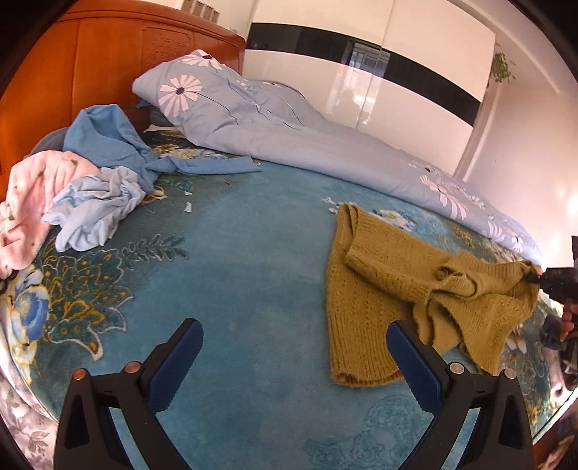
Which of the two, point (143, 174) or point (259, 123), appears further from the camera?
point (259, 123)

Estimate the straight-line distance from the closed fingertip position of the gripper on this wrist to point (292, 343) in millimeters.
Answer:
96

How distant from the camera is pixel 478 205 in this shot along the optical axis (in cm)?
74.5

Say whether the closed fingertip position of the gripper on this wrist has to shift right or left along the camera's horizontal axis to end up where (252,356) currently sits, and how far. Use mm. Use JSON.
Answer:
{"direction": "left", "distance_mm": 38}

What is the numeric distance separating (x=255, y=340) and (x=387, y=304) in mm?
165

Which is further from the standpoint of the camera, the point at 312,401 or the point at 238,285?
the point at 238,285

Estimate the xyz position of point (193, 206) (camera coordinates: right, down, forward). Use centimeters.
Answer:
(-17.3, -8.3, 35.2)

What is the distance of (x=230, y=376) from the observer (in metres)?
0.17

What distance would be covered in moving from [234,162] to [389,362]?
534 mm

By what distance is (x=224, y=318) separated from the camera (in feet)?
0.70

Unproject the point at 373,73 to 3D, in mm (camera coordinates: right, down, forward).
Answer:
(644, -1448, 1242)

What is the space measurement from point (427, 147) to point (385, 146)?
0.86m

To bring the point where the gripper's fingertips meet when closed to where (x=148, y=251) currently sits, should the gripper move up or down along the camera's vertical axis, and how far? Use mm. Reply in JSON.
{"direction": "up", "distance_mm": 39}

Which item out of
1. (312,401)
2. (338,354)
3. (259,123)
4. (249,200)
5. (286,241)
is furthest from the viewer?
(259,123)

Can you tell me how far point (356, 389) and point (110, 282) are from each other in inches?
11.68

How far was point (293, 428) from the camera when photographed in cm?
14.5

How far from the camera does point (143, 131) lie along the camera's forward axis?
60.6 centimetres

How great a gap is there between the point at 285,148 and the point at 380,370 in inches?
22.91

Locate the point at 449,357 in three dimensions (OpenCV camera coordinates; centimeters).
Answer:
(20.9, 13.6, 21.8)

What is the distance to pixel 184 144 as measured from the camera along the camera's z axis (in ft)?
1.92

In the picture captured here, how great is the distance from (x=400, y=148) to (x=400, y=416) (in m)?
1.97

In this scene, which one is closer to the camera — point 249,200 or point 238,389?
point 238,389

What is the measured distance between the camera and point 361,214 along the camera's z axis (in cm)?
38.6

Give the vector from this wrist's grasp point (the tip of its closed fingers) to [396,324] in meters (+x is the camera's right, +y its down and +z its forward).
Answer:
(0.053, 0.001, -0.029)

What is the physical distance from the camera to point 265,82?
3.443 feet

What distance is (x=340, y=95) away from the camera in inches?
55.88

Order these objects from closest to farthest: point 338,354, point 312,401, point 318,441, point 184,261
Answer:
1. point 318,441
2. point 312,401
3. point 338,354
4. point 184,261
